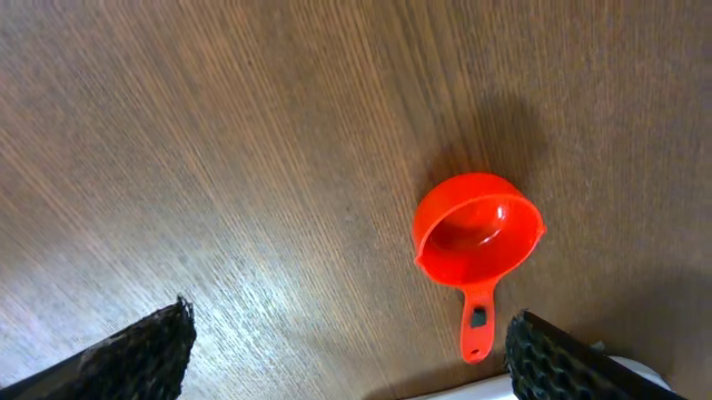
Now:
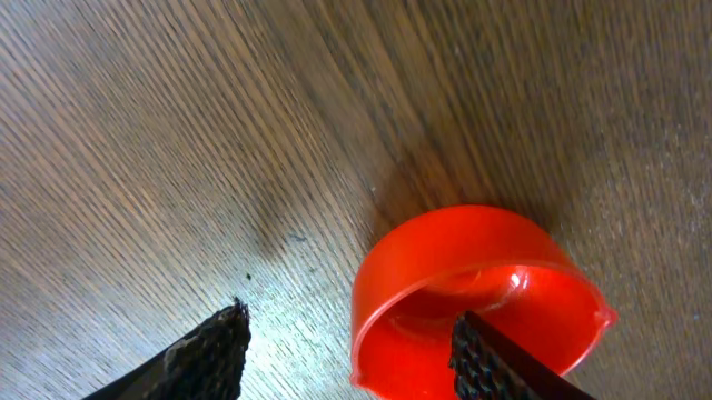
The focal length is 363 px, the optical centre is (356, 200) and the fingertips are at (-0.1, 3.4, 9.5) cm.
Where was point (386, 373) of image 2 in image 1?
[431, 262]
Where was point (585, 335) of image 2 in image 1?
[531, 242]
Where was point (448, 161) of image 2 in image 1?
[469, 149]
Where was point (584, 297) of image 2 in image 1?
[533, 220]
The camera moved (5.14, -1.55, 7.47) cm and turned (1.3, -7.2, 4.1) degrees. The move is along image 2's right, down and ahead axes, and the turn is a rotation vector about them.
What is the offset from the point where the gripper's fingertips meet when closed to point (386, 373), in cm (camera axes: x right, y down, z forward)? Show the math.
In image 1: (431, 262)
Lens distortion: small
Without the rotation = (431, 262) rotated by (-1.3, 7.2, -4.1) degrees = (485, 265)
Disparity in y = 265 − 373 = -108 px
Pixels from centre = 265 − 200 = 65 px
Depth = (focal length × move down − pixels from centre × move ahead) / disparity = (363 × (-1.55) − 65 × 7.47) / (-108) = (-562.65 − 485.55) / (-108) = -1048.2 / (-108) = 9.7 cm
Right of the camera = (x − centre x) × depth / focal length = (386 − 356) × 9.7 / 363 = 0.8 cm
Down from the camera = (y − centre y) × depth / focal length = (373 − 200) × 9.7 / 363 = 4.6 cm
Offset = (right, down, depth) − fingertips = (0.8, 4.6, 9.7) − (-0.1, 3.4, 9.5) = (0.9, 1.2, 0.2) cm
Is that point where the fingertips would close? maybe
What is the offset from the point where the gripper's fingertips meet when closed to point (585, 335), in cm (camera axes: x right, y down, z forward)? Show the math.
In image 1: (531, 242)
Lens distortion: small
Without the rotation = (531, 242) rotated by (-1.3, 7.2, -4.1) degrees = (595, 238)
Disparity in y = 238 − 335 = -97 px
Pixels from centre = 238 − 200 = 38 px
Depth = (focal length × move down − pixels from centre × move ahead) / disparity = (363 × (-1.55) − 38 × 7.47) / (-97) = (-562.65 − 283.86) / (-97) = -846.51 / (-97) = 8.7 cm
Right of the camera = (x − centre x) × depth / focal length = (585 − 356) × 8.7 / 363 = 5.5 cm
Down from the camera = (y − centre y) × depth / focal length = (335 − 200) × 8.7 / 363 = 3.2 cm
Offset = (right, down, depth) − fingertips = (5.5, 3.2, 8.7) − (-0.1, 3.4, 9.5) = (5.6, -0.2, -0.8) cm
Is that point where the fingertips would close? no
